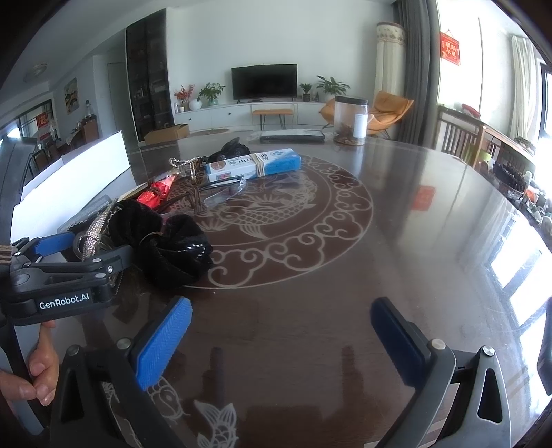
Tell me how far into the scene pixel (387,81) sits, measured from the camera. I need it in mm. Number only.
1849
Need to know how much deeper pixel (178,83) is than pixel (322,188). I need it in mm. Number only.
1965
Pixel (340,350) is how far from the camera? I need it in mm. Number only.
119
